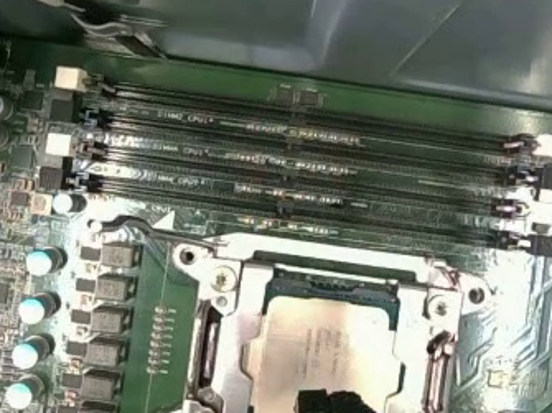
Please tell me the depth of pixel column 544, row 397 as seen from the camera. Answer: Around 21.4cm
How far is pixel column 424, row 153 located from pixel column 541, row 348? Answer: Around 7.4cm
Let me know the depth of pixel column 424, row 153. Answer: Around 21.1cm
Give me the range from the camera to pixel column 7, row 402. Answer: Around 21.2cm
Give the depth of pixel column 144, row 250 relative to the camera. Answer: Around 21.2cm
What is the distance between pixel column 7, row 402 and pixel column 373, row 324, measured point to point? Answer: Around 11.9cm
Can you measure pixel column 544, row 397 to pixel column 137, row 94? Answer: Around 16.4cm
